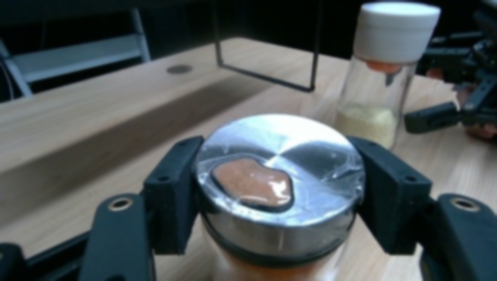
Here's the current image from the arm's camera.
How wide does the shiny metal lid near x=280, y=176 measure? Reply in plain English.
Edge to edge, the shiny metal lid near x=280, y=176 spans 49 millimeters.
